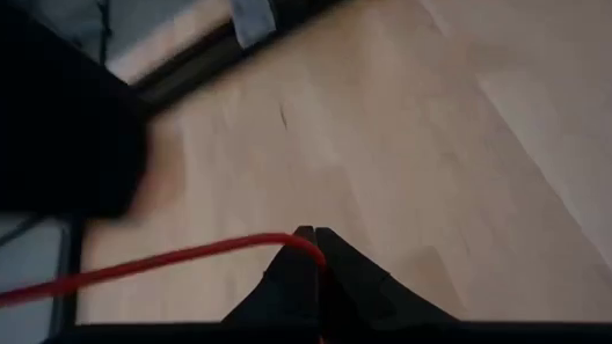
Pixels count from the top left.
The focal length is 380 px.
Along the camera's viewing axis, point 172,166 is 17.4 inches out.
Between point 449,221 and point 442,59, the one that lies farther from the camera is point 442,59.
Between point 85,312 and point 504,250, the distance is 16.6 inches.
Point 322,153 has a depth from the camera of 13.9 inches.
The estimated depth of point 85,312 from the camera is 15.9 inches.
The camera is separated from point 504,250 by 10.1 inches.
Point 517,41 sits 12.4 inches from the camera.
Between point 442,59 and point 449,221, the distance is 5.9 inches.
